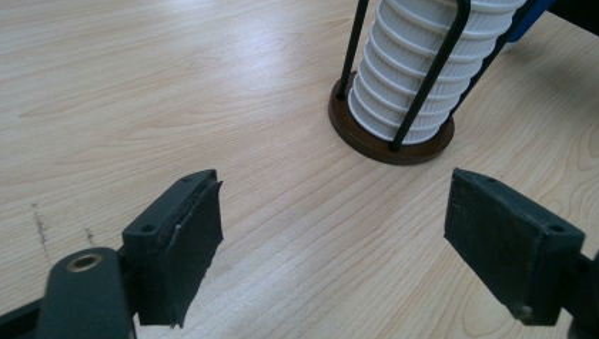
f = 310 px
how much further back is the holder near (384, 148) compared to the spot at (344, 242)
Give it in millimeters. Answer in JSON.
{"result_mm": 38}
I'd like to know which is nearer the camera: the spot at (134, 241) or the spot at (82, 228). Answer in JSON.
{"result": "spot at (134, 241)"}
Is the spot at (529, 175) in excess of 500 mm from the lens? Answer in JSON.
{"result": false}
